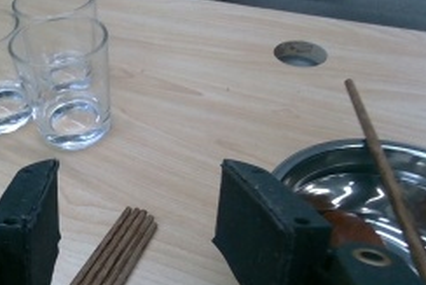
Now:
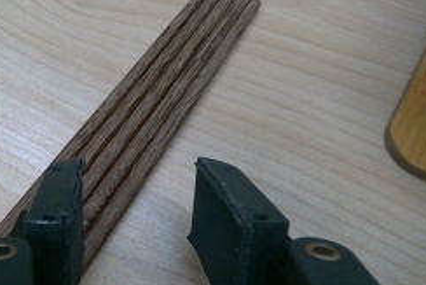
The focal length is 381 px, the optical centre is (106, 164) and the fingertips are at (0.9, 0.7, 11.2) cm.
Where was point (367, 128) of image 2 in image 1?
out of view
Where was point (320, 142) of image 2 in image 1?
out of view
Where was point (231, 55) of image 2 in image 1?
[139, 261]
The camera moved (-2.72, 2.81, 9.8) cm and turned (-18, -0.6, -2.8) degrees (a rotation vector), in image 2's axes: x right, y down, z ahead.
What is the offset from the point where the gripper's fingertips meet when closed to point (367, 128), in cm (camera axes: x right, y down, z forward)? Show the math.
Match in image 1: out of view, so can't triangulate
Depth ≈ 13.1 cm
Right of the camera = (x - centre x) × depth / focal length = (367 - 106) × 13.1 / 381 = 9.0 cm
Down from the camera = (y - centre y) × depth / focal length = (128 - 164) × 13.1 / 381 = -1.2 cm
Offset = (right, down, depth) - fingertips = (9.0, -1.2, 13.1) - (0.9, 0.7, 11.2) = (8.1, -1.9, 1.9) cm
Between the fingers? no
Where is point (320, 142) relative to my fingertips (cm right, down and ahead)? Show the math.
Match in image 1: out of view, so can't triangulate
Depth ≈ 13.1 cm
Right of the camera = (x - centre x) × depth / focal length = (320 - 106) × 13.1 / 381 = 7.4 cm
Down from the camera = (y - centre y) × depth / focal length = (142 - 164) × 13.1 / 381 = -0.8 cm
Offset = (right, down, depth) - fingertips = (7.4, -0.8, 13.1) - (0.9, 0.7, 11.2) = (6.5, -1.5, 1.9) cm
Between the fingers? no
